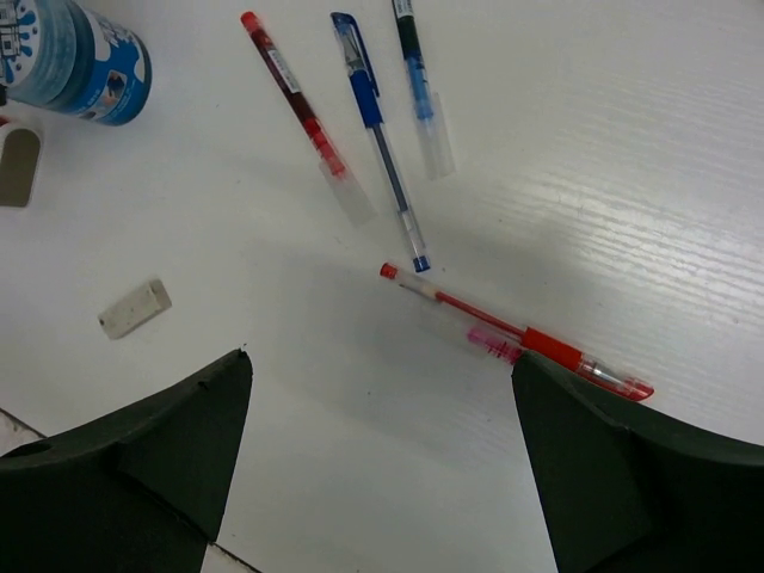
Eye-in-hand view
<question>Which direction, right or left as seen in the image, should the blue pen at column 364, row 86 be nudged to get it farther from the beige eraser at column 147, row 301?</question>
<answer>right</answer>
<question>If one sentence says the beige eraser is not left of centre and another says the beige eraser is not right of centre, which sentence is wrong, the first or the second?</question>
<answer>the first</answer>
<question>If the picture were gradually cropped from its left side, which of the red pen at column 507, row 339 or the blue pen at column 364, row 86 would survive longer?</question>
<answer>the red pen</answer>
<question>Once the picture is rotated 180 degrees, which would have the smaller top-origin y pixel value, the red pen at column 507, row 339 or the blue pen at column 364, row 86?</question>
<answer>the red pen</answer>
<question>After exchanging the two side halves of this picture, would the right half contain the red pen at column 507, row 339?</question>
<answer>no</answer>
